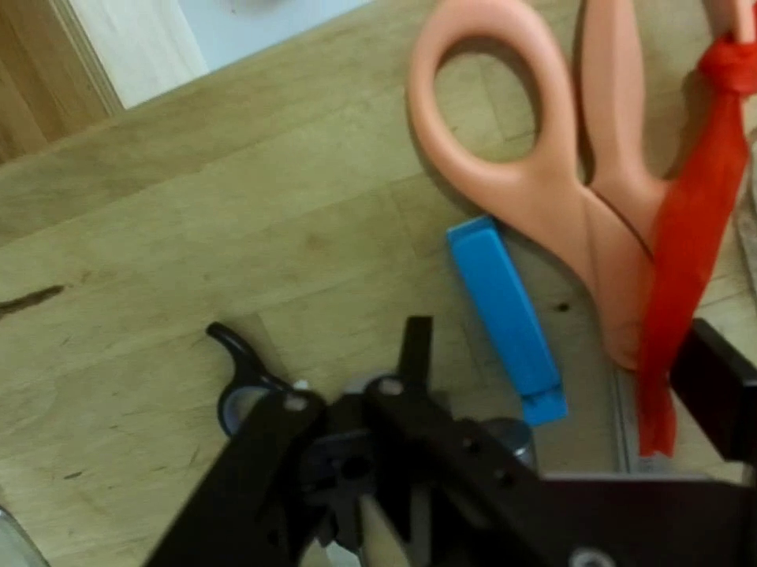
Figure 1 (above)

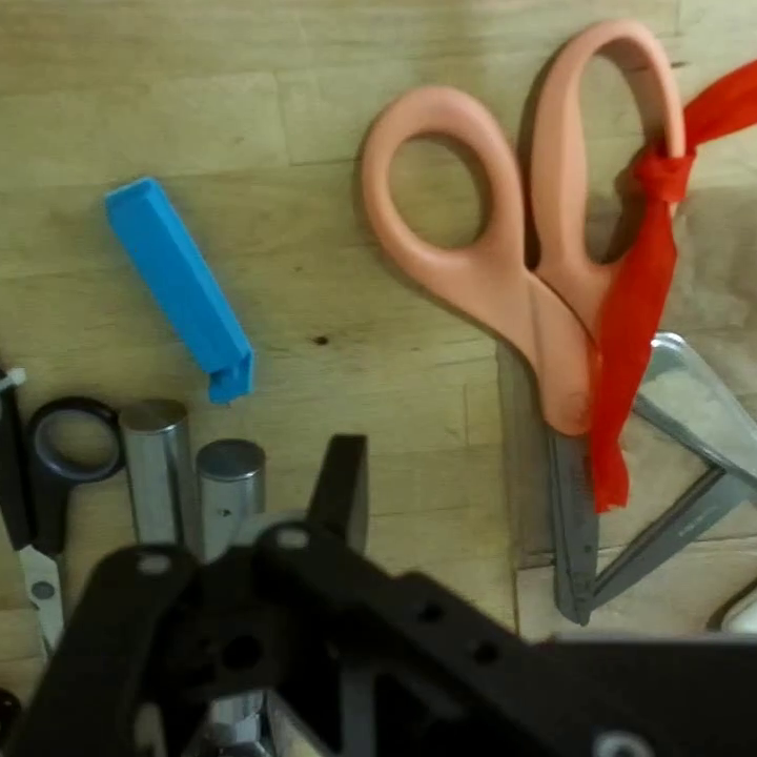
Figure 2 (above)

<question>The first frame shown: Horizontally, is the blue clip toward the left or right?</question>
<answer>Right.</answer>
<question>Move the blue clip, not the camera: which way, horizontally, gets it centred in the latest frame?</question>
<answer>Right.</answer>
